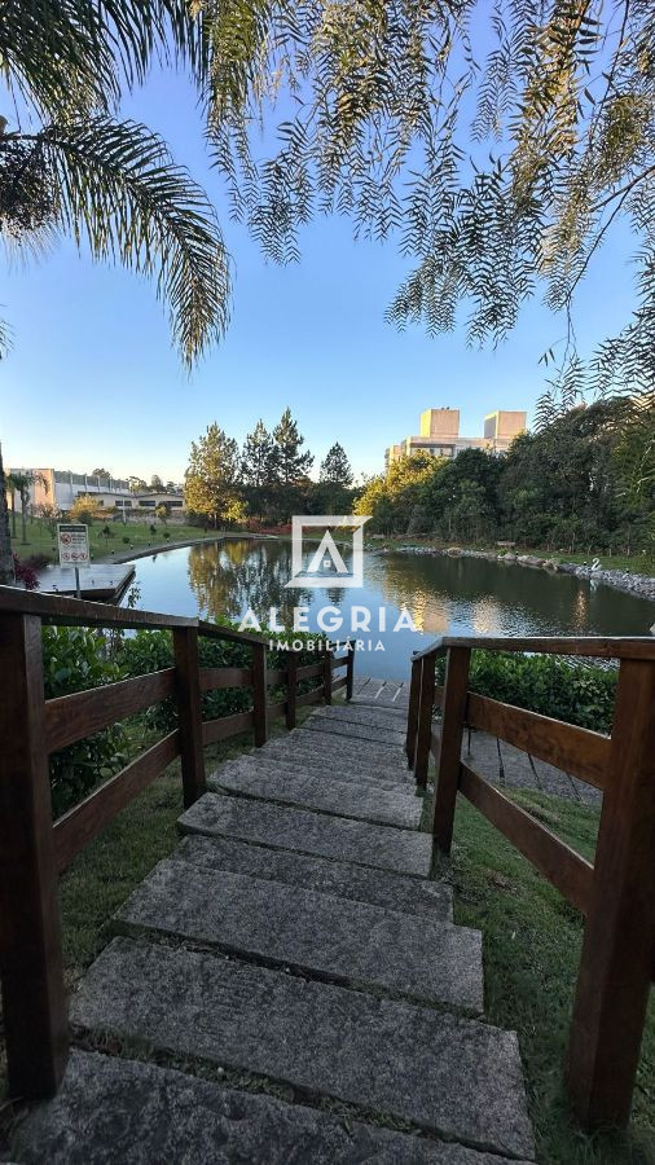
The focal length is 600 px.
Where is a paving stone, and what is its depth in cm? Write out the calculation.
Location: (311, 933)
Opposite edges: (135, 892), (482, 977)
Size in the image = √((482 - 135)² + (977 - 892)²) = 357 px
Real size ≈ 117.5 cm
Distance from the camera = focal length · real size / size in the image = 600 · 117.5 / 357 = 197.5 cm
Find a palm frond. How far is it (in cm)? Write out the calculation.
Location: (143, 219)
Opposite edges: (65, 123), (225, 325)
Size in the image = √((225 - 65)² + (325 - 123)²) = 258 px
Real size ≈ 160.4 cm
Distance from the camera = focal length · real size / size in the image = 600 · 160.4 / 258 = 373.0 cm
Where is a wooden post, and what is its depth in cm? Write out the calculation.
Location: (451, 746)
Opposite edges: (443, 852), (458, 647)
Size in the image = √((458 - 443)² + (852 - 647)²) = 206 px
Real size ≈ 87.9 cm
Distance from the camera = focal length · real size / size in the image = 600 · 87.9 / 206 = 256.0 cm
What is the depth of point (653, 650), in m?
1.439
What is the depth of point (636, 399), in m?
1.766
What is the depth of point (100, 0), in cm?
274.1
